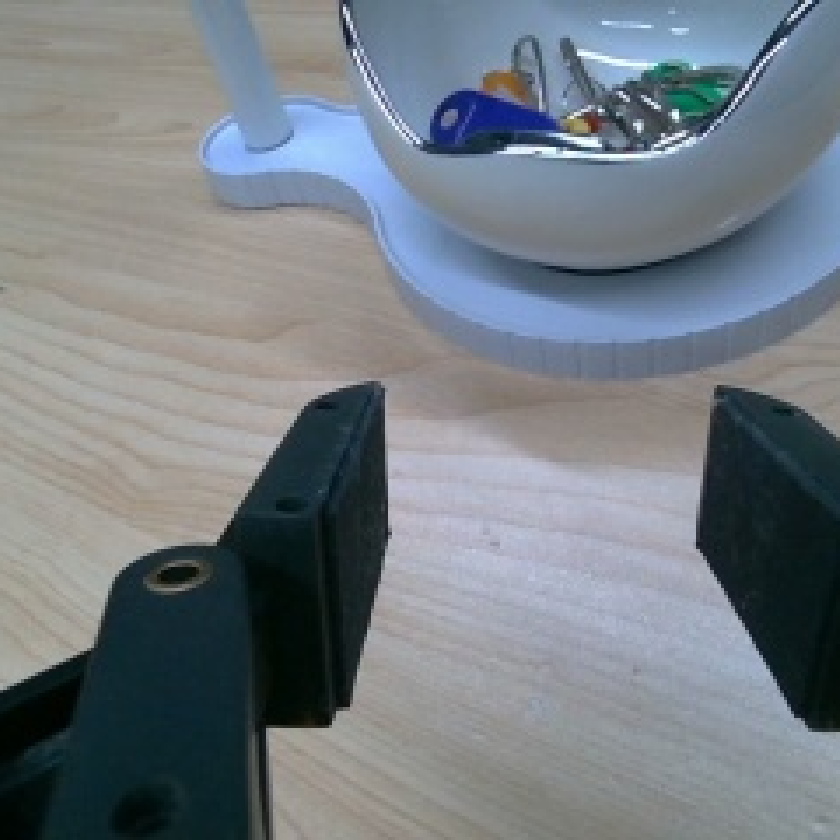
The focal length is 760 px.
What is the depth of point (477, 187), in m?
0.179
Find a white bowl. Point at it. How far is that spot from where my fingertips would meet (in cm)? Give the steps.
Where the fingertips would meet: at (545, 464), depth ≈ 11.2 cm
White bowl: at (561, 204), depth ≈ 17.5 cm
Ahead = object depth - fingertip depth = 17.5 - 11.2 = 6.3 cm
Right of the fingertips ≈ 0.9 cm
Down from the fingertips ≈ -5.6 cm
Total distance = √(ahead² + right² + down²) = √(6.3² + 0.9² + (-5.6)²) = 8.5 cm
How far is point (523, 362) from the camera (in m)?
0.221
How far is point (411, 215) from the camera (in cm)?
25.9
